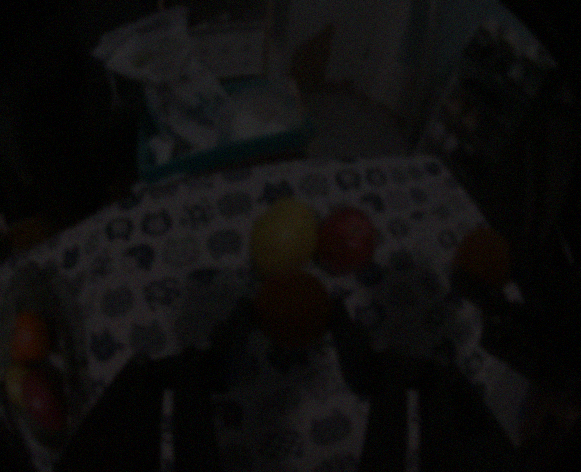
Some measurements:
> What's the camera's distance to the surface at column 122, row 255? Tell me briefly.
19.9 cm.
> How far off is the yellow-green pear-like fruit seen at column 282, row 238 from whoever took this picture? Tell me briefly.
Maybe 19.7 cm.
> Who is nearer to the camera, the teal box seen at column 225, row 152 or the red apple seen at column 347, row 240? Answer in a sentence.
The red apple is the nearer one.
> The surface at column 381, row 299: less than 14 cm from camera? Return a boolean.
False
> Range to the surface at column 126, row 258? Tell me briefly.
20.0 cm.
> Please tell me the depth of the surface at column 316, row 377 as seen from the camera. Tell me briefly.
Roughly 18.7 cm.
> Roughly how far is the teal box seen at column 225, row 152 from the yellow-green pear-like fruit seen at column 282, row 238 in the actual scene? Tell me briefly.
Around 24.9 cm, point to point.
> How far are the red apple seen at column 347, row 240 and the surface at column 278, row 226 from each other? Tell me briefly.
roughly 6.6 cm
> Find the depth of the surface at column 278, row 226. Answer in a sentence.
Its depth is about 19.9 cm.
